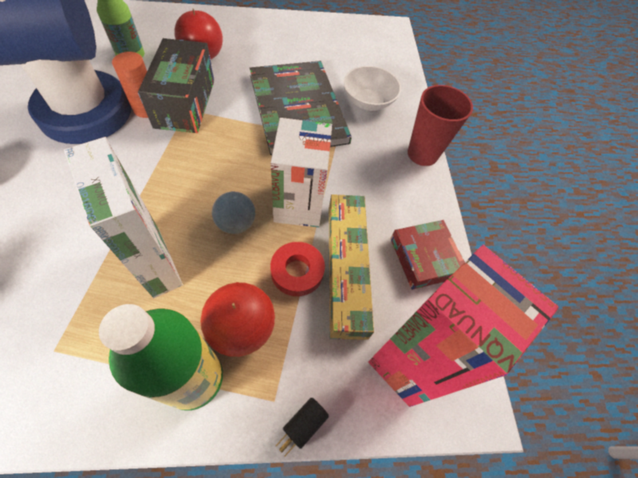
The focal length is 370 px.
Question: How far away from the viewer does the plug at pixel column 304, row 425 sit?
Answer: 14.7 in

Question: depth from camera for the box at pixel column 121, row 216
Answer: 12.5 in

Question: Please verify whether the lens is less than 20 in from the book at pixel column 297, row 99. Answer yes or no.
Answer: no

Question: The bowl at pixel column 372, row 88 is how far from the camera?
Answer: 26.6 in

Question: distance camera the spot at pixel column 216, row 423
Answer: 15.6 in

